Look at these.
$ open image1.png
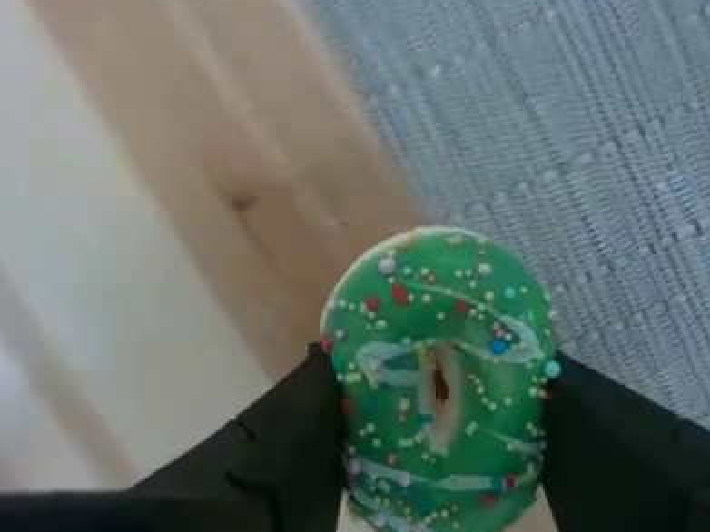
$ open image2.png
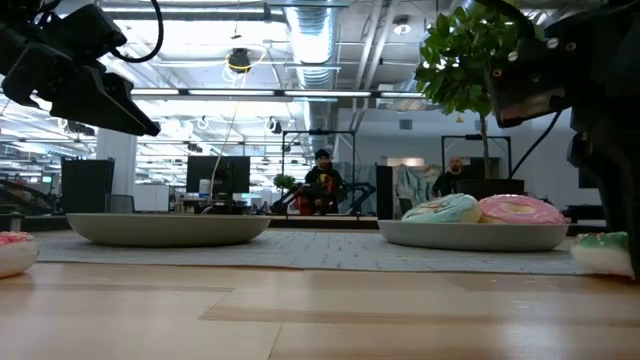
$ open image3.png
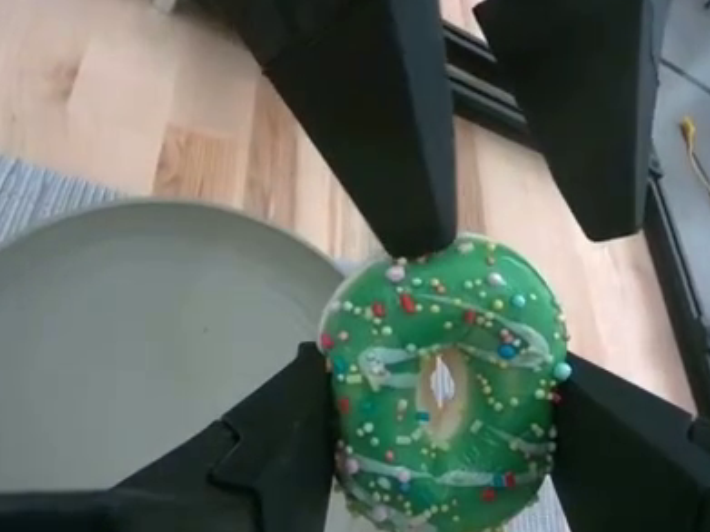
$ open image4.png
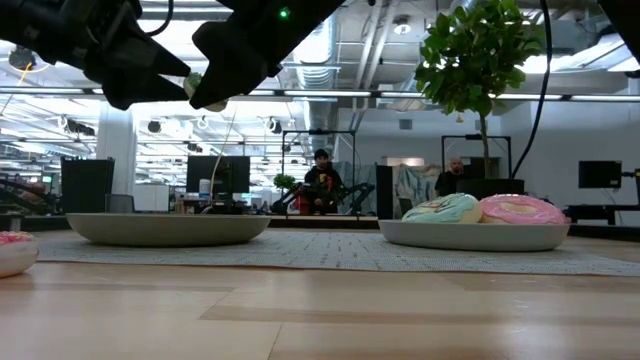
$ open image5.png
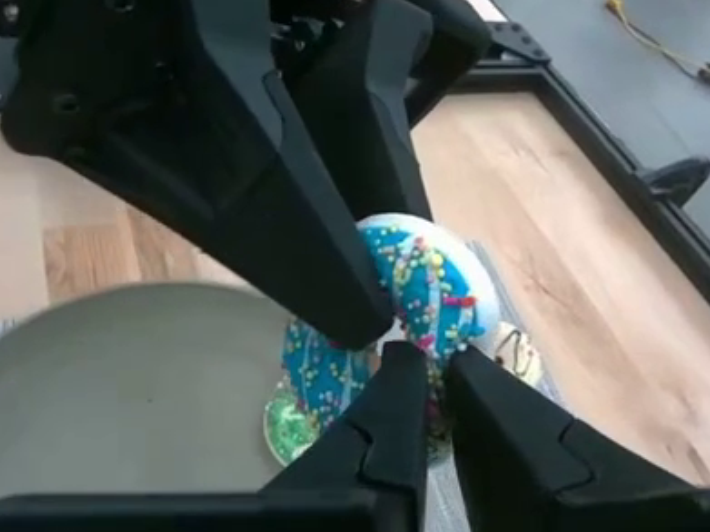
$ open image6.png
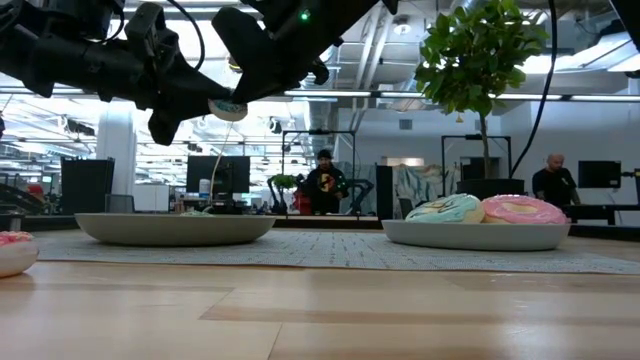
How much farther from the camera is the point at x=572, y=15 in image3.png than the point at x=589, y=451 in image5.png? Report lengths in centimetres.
7.0 cm
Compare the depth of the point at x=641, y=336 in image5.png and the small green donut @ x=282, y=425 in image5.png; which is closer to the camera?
the small green donut @ x=282, y=425 in image5.png
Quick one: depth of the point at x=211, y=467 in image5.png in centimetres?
25.2 cm
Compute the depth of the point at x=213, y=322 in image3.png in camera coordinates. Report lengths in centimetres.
25.5 cm
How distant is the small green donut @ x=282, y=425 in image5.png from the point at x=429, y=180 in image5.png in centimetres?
22.2 cm
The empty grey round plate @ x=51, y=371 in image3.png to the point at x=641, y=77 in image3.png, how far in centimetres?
21.0 cm
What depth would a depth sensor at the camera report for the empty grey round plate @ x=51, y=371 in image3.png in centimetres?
21.6 cm
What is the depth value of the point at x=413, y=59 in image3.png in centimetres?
7.9 cm
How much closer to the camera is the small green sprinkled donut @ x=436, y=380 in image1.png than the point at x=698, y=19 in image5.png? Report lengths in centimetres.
315.7 cm
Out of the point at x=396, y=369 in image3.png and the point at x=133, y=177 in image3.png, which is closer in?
the point at x=396, y=369 in image3.png
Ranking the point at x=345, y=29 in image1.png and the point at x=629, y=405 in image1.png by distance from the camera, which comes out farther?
the point at x=345, y=29 in image1.png
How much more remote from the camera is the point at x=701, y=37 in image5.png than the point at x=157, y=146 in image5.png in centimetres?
297.9 cm
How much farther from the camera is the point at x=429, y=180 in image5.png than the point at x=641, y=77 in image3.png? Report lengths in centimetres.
29.2 cm
